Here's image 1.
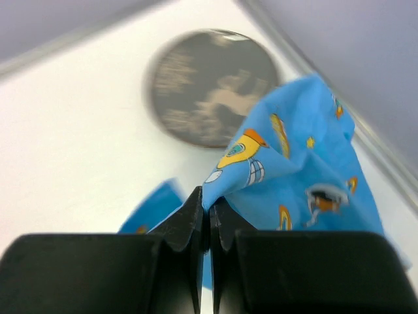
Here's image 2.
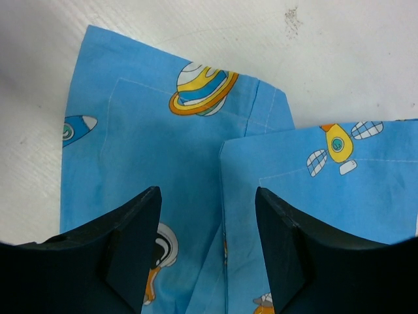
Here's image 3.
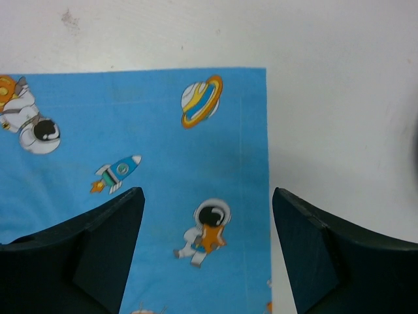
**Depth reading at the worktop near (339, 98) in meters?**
0.272

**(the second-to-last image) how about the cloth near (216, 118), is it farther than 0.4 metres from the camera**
No.

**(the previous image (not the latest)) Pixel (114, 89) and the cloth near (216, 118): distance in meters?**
0.070

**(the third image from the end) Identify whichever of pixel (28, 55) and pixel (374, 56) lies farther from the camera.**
pixel (28, 55)

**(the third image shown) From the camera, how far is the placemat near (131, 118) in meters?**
0.251

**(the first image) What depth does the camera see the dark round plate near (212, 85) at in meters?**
0.419

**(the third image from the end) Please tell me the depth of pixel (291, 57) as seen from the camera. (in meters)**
0.450

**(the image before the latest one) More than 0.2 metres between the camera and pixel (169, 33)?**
No.

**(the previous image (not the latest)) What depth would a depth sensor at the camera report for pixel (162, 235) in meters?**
0.183

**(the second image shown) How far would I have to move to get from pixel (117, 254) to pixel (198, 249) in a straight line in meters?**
0.112

